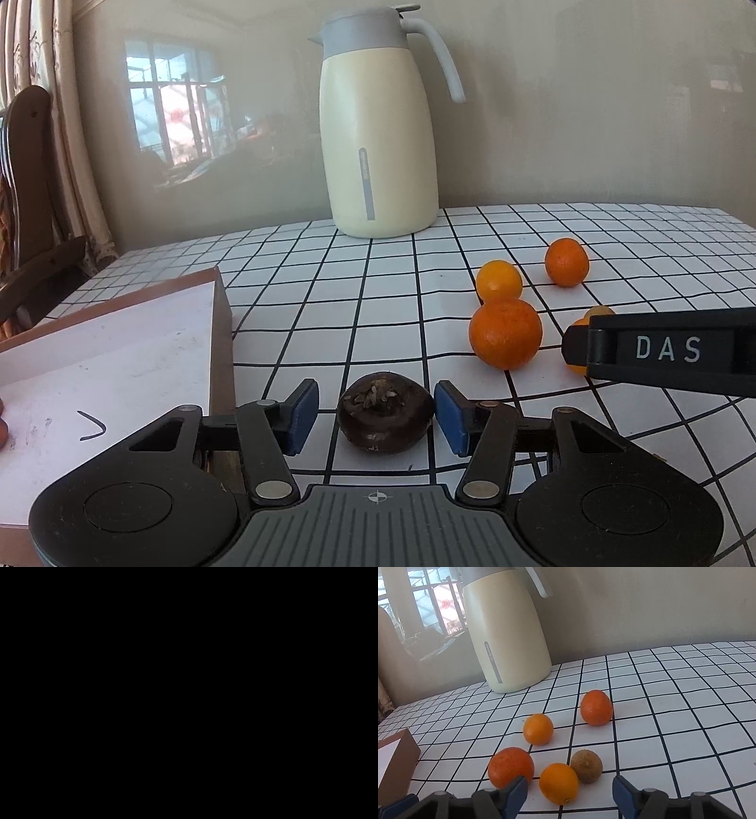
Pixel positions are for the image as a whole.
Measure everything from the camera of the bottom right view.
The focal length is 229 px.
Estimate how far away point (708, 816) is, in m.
0.074
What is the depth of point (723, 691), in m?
0.247
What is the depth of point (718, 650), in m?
0.356
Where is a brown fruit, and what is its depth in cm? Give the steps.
Pixel: (587, 766)
Edges: (577, 751), (597, 780)
Size in the image = sqrt((597 - 577)^2 + (780 - 751)^2) = 35 px
True size ≈ 2.9 cm
Depth = focal length * true size / size in the image = 229 * 2.9 / 35 = 19.0 cm
